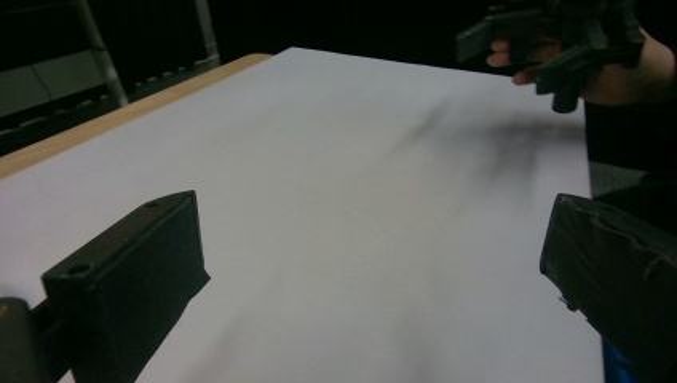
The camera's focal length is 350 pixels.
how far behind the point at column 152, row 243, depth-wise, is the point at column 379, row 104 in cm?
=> 39
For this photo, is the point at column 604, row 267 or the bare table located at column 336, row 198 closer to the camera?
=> point at column 604, row 267
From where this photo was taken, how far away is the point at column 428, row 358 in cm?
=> 19
